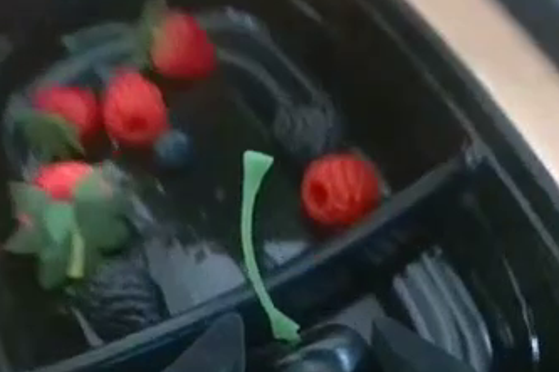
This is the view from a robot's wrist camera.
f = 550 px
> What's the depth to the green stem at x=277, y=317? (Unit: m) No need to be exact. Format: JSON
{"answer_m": 0.15}
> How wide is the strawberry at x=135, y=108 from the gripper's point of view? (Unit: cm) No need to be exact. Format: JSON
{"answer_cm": 2}
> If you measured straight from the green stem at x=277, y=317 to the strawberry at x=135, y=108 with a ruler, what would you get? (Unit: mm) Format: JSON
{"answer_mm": 94}
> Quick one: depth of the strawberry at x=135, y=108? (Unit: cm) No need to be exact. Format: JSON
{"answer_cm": 19}
